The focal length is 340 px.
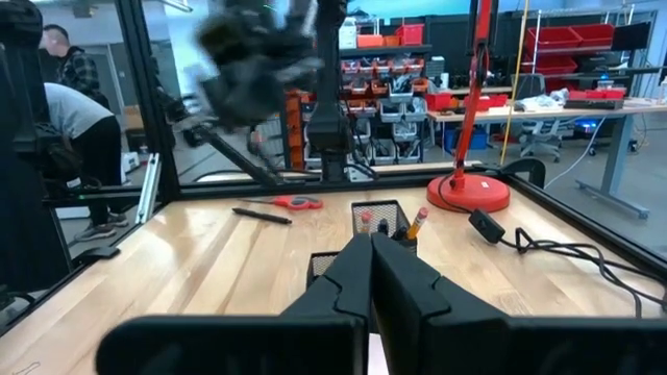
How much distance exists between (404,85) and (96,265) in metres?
2.001

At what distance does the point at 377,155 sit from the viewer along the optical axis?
2378 millimetres

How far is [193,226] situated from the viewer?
1.976 ft

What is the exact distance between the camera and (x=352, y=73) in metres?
2.234

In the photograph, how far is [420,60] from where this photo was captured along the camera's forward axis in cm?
216.2

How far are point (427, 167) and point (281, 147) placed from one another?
2.005 metres

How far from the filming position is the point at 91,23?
3.989m

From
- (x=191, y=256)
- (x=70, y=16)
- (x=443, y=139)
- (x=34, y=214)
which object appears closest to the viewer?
(x=191, y=256)

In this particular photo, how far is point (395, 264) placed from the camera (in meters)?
0.079

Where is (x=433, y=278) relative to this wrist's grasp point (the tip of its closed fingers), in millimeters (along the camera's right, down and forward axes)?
(10, 1, -38)

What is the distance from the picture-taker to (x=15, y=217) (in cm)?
144.2

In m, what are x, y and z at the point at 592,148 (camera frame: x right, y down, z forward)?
(2.835, -0.437, 3.653)

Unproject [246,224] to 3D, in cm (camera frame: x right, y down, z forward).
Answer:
(-15.9, 6.5, 60.1)

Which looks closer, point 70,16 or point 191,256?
point 191,256

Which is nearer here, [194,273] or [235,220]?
[194,273]

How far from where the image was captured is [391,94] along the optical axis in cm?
215.1

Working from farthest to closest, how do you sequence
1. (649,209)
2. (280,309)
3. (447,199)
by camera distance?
(649,209) → (447,199) → (280,309)

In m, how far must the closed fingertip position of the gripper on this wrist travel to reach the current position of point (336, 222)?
0.483

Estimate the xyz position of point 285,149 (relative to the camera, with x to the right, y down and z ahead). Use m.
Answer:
(-0.395, -0.306, 2.657)

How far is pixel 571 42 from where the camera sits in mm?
3520

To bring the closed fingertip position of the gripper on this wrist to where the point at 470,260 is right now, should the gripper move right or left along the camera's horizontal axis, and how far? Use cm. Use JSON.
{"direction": "right", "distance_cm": 17.1}

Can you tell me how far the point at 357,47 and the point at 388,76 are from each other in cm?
27.9

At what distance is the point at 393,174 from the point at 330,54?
297 mm

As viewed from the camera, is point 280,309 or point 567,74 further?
point 567,74

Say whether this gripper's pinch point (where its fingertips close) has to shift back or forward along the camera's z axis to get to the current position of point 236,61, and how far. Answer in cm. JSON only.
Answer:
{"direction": "forward", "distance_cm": 23.8}

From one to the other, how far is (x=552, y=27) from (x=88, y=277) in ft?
15.394

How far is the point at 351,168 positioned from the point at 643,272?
52.1 centimetres
